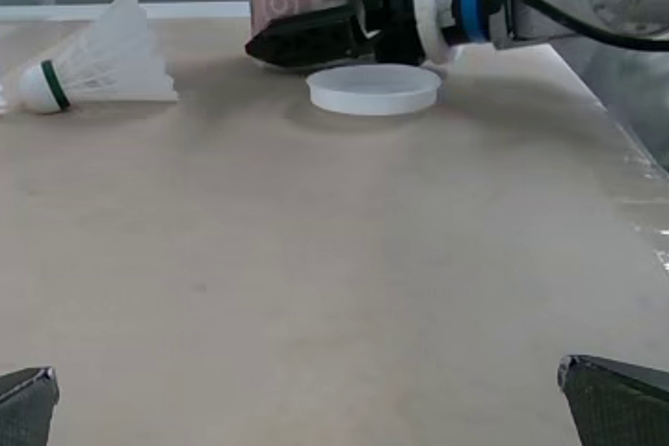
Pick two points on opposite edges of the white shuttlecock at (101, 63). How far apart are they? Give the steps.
Physical size ≈ 7.9 cm
Endpoints: (22, 94), (157, 42)
Size in the image = sqrt((157 - 22)^2 + (94 - 42)^2) = 145 px
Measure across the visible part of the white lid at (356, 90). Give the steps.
Physical size ≈ 6.5 cm
Endpoints: (311, 90), (437, 90)
Size in the image = 437 - 311 = 126 px
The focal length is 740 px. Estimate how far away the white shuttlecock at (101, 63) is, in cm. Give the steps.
Distance from the camera = focal length * physical size / size in the image = 740 * 7.9 / 145 = 40.3 cm
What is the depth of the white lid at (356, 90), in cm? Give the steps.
Distance from the camera = focal length * physical size / size in the image = 740 * 6.5 / 126 = 38.2 cm
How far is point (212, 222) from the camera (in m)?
0.266
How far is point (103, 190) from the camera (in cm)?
29.9
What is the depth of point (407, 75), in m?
0.406
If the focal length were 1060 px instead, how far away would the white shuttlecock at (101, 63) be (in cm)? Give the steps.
Distance from the camera = focal length * physical size / size in the image = 1060 * 7.9 / 145 = 57.8 cm
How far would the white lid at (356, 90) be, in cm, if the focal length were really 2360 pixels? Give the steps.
Distance from the camera = focal length * physical size / size in the image = 2360 * 6.5 / 126 = 121.7 cm
